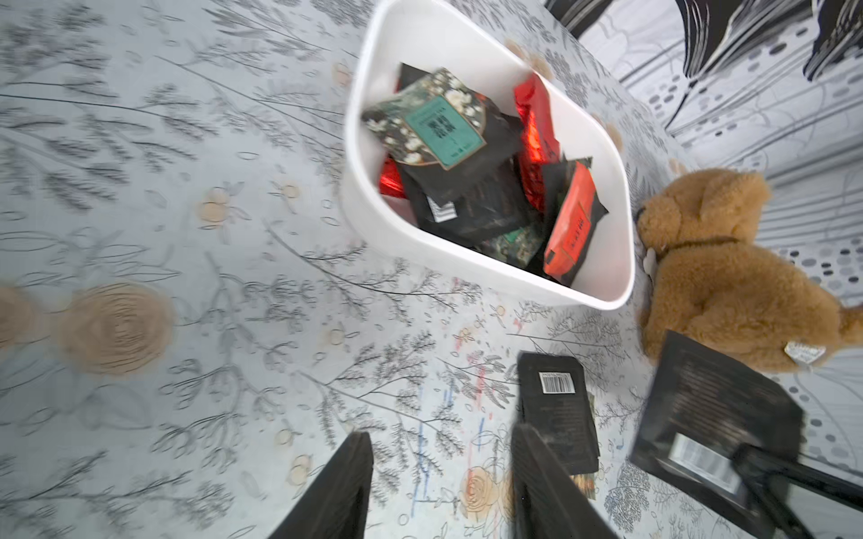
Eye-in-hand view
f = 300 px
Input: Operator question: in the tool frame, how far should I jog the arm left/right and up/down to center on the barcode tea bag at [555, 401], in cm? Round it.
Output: It's 10 cm right and 12 cm down in the gripper's frame.
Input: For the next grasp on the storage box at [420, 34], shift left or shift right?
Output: The answer is left.
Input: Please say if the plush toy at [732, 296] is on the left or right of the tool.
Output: Right, I think.
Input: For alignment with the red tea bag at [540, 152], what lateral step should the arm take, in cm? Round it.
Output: Around 7 cm right.
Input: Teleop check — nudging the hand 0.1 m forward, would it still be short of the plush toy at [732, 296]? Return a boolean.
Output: True
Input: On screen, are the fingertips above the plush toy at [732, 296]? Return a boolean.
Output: False.
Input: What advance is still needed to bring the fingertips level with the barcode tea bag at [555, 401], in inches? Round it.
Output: Close to 5 in.
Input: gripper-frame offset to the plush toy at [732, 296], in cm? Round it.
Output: The fingertips will meet the plush toy at [732, 296] after a gripper-frame move of 30 cm right, 7 cm down and 20 cm forward.
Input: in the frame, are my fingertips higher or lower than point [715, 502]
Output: The fingertips are higher in the frame.
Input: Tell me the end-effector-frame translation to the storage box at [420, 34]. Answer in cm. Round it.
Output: In gripper coordinates, the offset from the fingertips to the storage box at [420, 34] is 1 cm left, 13 cm up and 20 cm forward.
